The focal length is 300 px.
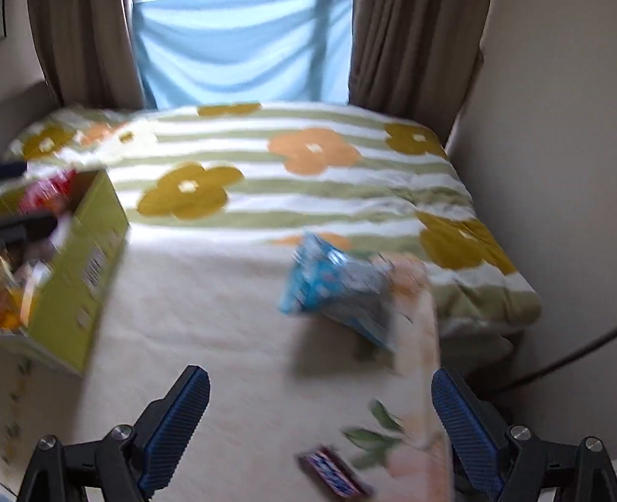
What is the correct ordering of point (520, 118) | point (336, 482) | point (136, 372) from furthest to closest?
point (520, 118)
point (136, 372)
point (336, 482)

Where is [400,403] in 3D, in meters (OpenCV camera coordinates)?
(0.098, 0.159, 0.276)

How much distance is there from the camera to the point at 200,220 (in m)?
0.700

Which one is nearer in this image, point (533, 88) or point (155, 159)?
point (533, 88)

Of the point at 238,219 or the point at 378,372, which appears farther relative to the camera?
the point at 238,219

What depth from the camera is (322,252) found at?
33.1 centimetres

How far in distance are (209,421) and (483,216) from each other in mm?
1067

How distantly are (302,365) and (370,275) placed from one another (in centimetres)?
12.1

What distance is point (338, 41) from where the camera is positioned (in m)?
1.151

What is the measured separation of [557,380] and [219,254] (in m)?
0.787

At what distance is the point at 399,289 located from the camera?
37.0cm

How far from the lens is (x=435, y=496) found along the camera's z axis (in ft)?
0.662

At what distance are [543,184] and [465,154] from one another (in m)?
0.509

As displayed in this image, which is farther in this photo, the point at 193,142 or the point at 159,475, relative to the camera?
the point at 193,142

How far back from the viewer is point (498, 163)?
86.3 centimetres

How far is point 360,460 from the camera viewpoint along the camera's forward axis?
235mm

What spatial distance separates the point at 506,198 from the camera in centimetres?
81.9

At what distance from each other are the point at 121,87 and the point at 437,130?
160.2 cm

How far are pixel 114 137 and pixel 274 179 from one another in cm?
76.4

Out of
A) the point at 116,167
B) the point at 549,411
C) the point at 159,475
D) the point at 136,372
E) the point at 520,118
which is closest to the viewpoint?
the point at 159,475

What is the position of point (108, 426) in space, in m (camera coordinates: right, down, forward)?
(-0.226, 0.183, 0.230)

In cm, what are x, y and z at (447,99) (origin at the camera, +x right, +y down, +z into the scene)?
(60.0, -69.1, 109.6)

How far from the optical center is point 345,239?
0.610 m
